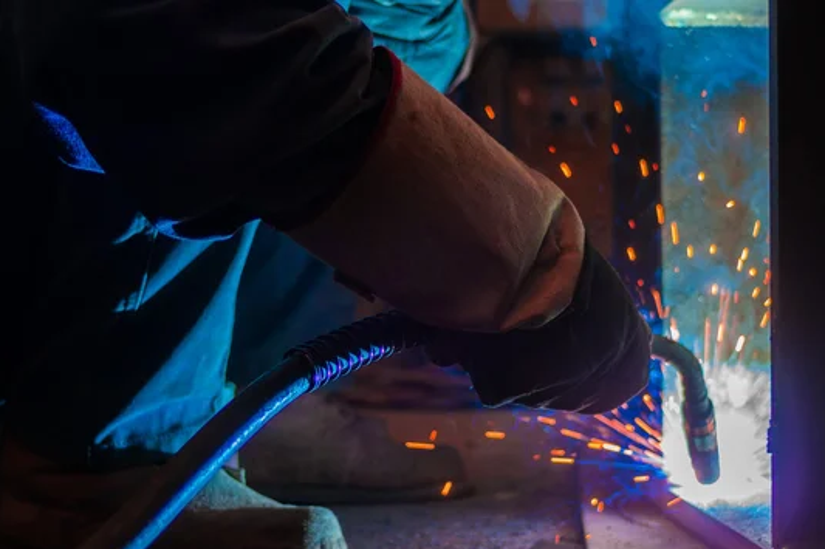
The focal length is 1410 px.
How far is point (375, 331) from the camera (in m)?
1.06
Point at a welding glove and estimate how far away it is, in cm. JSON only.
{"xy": [485, 260], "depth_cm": 97.1}
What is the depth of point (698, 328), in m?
1.57
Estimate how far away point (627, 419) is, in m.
1.70
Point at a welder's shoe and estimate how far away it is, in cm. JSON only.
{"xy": [349, 460], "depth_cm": 171.2}
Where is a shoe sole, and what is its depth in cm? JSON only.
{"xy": [359, 494], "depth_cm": 169.6}
